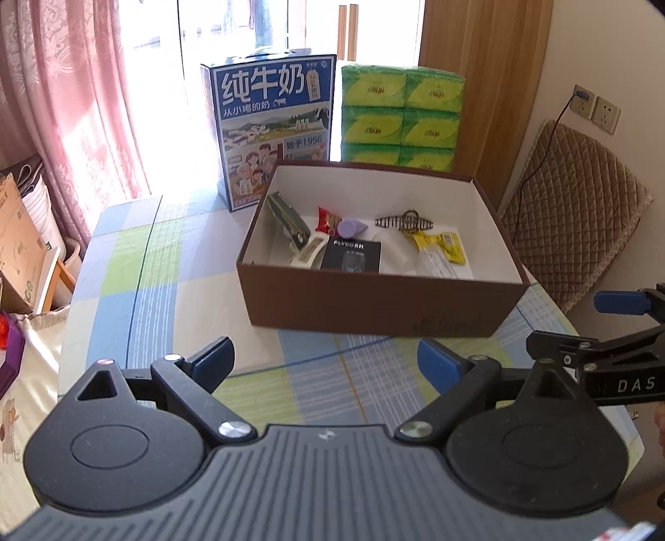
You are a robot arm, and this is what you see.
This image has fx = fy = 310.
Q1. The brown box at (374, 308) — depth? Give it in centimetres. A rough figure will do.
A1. about 36 cm

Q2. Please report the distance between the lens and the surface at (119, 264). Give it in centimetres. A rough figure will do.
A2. about 47 cm

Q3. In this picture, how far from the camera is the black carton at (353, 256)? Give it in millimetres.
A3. about 437 mm

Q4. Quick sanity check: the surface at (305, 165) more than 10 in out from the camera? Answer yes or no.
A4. yes

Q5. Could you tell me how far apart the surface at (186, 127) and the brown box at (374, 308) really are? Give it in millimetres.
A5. about 1448 mm

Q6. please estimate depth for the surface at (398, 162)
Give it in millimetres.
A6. about 649 mm

